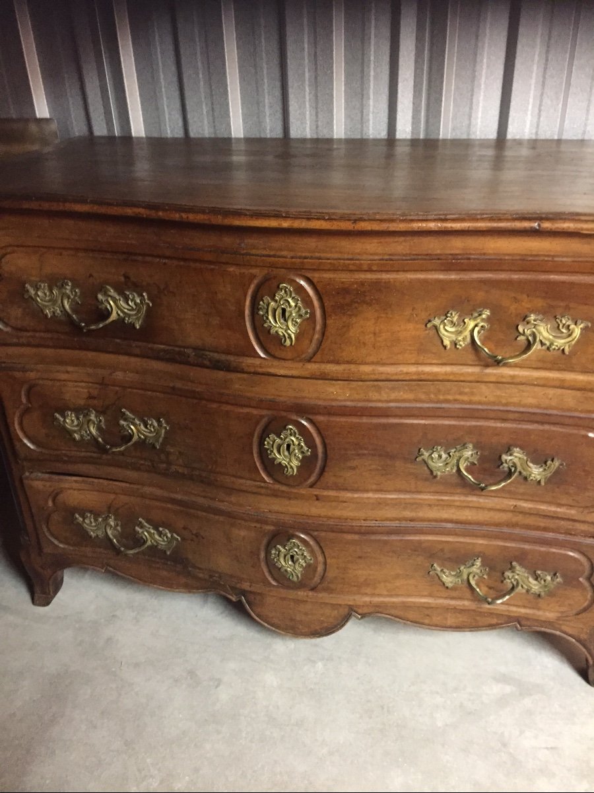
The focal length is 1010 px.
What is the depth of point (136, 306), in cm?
185.4
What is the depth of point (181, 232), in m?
1.753
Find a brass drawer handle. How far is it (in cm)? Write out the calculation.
Pixel: (525, 330)
Opposite edges: (425, 326), (579, 336)
Span in the image = √((579 - 425)² + (336 - 326)²) = 154 px
True span ≈ 26.4 cm
Depth = focal length × true span / span in the image = 1010 × 26.4 / 154 = 173.1 cm
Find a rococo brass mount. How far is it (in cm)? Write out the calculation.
Pixel: (470, 457)
Opposite edges: (416, 457), (561, 465)
Span in the image = √((561 - 416)² + (465 - 457)²) = 145 px
True span ≈ 26.5 cm
Depth = focal length × true span / span in the image = 1010 × 26.5 / 145 = 184.6 cm
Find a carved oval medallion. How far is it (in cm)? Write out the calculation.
Pixel: (285, 316)
Opposite edges: (270, 273), (299, 360)
Span in the image = √((299 - 270)² + (360 - 273)²) = 92 px
True span ≈ 16.0 cm
Depth = focal length × true span / span in the image = 1010 × 16.0 / 92 = 175.7 cm
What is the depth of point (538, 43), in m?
2.196
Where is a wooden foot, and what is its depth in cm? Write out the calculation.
Pixel: (42, 578)
Opposite edges: (27, 548), (52, 599)
Span in the image = √((52 - 27)² + (599 - 548)²) = 57 px
True span ≈ 13.1 cm
Depth = focal length × true span / span in the image = 1010 × 13.1 / 57 = 232.1 cm
